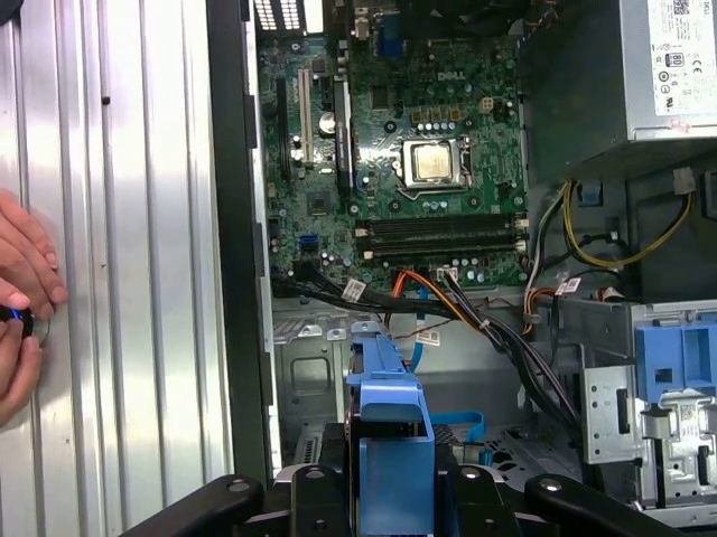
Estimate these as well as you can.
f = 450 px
Point to the ribbed table.

[136, 224]

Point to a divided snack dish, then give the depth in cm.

I can't answer that: there isn't a divided snack dish in the photo.

